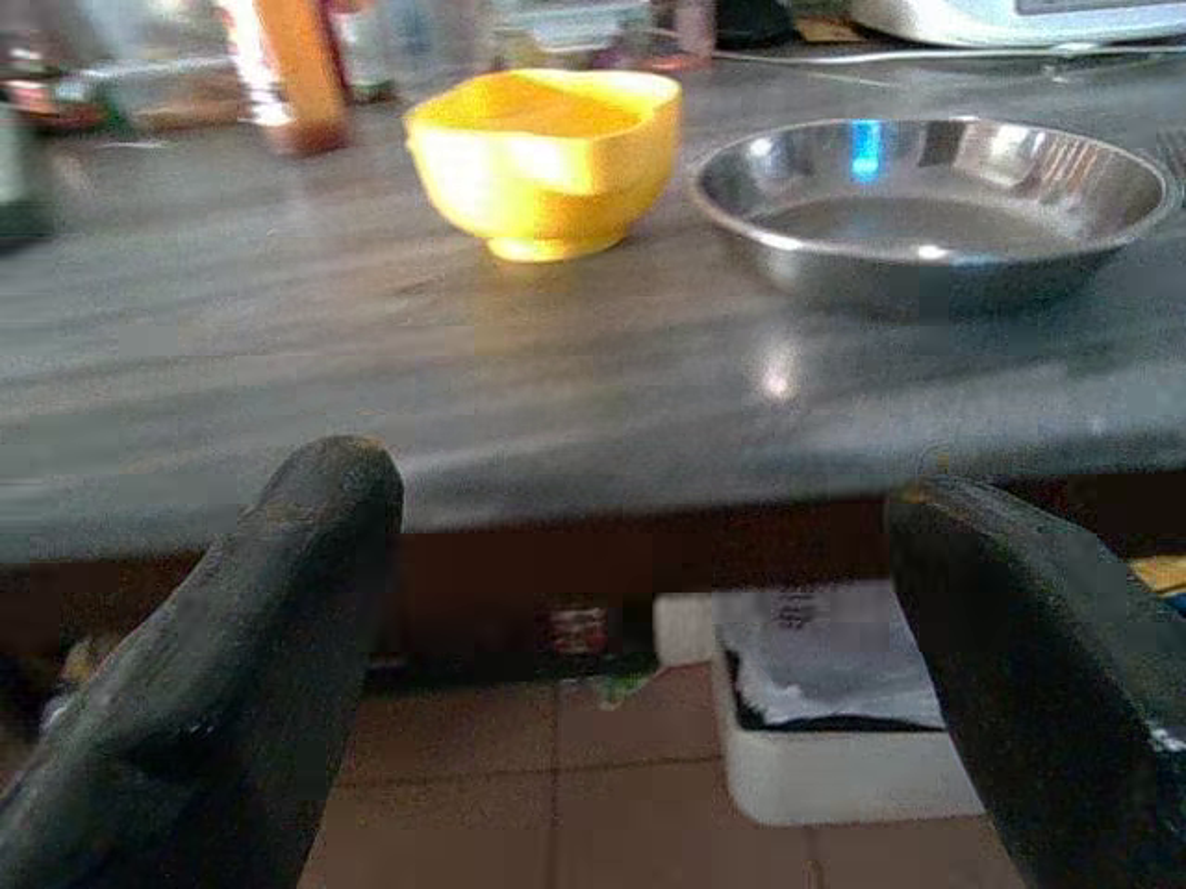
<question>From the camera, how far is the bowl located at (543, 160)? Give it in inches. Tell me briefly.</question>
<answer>The camera is separated from the bowl located at (543, 160) by 9.8 in.</answer>
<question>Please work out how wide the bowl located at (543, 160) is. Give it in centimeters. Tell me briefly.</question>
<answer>The physical width of the bowl located at (543, 160) comes out to 9.8 cm.</answer>
